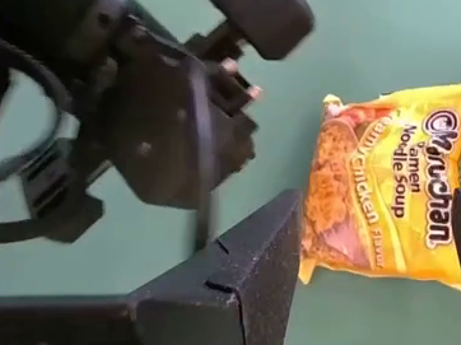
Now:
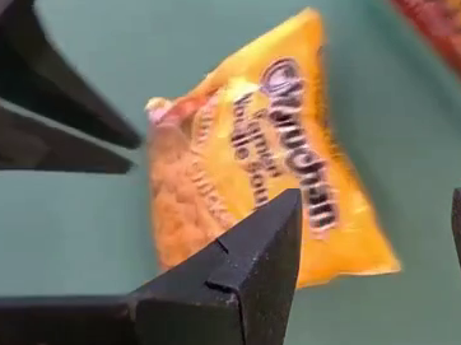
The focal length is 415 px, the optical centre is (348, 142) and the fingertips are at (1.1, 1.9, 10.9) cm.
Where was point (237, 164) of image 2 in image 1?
[392, 173]
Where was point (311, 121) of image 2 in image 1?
[453, 163]
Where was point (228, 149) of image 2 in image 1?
[389, 159]
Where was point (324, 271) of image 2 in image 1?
[424, 273]
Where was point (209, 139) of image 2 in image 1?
[375, 146]
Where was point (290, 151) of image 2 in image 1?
[432, 178]
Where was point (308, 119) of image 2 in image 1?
[452, 161]
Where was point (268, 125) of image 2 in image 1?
[423, 154]
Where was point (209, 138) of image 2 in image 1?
[375, 146]
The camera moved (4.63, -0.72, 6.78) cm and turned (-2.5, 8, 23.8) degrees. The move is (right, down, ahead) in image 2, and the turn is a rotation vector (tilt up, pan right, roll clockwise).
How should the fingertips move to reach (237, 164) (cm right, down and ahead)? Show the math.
Match in image 1: (392, 173)
Lens distortion: small
With the camera's turn undone = (392, 173) rotated by (2.5, -8, -23.8) degrees = (340, 147)
Shift in x = 340 − 237 = 103 px
Pixels from centre = 340 − 348 = -8 px
Depth = (focal length × move right − pixels from centre × move ahead) ÷ shift = (415 × 4.63 − (-8) × 6.78) ÷ 103 = (1921.45 − (-54.24)) ÷ 103 = 1975.69 ÷ 103 = 19.2 cm
Right of the camera = (x − centre x) × depth ÷ focal length = (237 − 348) × 19.2 ÷ 415 = -5.1 cm
Down from the camera = (y − centre y) × depth ÷ focal length = (164 − 142) × 19.2 ÷ 415 = 1.0 cm
From the fingertips = (right, down, depth) − fingertips = (-5.1, 1.0, 19.2) − (1.1, 1.9, 10.9) = (-6.2, -0.9, 8.3) cm
Between the fingers? no
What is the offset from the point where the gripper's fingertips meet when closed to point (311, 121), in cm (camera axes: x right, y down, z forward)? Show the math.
Match in image 1: (453, 163)
Lens distortion: small
With the camera's turn undone = (453, 163) rotated by (2.5, -8, -23.8) degrees = (391, 114)
Shift in x = 391 − 311 = 80 px
Pixels from centre = 391 − 348 = 43 px
Depth = (focal length × move right − pixels from centre × move ahead) ÷ shift = (415 × 4.63 − 43 × 6.78) ÷ 80 = (1921.45 − 291.54) ÷ 80 = 1629.91 ÷ 80 = 20.4 cm
Right of the camera = (x − centre x) × depth ÷ focal length = (311 − 348) × 20.4 ÷ 415 = -1.8 cm
Down from the camera = (y − centre y) × depth ÷ focal length = (121 − 142) × 20.4 ÷ 415 = -1.0 cm
From the fingertips = (right, down, depth) − fingertips = (-1.8, -1.0, 20.4) − (1.1, 1.9, 10.9) = (-2.9, -2.9, 9.5) cm
Between the fingers? no
